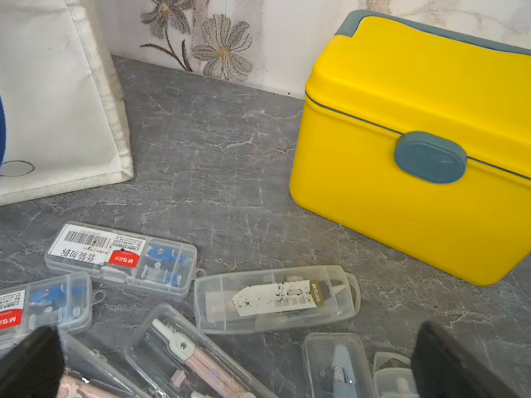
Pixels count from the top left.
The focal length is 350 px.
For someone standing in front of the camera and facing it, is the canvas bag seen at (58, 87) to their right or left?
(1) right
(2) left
1
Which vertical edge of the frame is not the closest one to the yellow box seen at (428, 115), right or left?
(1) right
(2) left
2
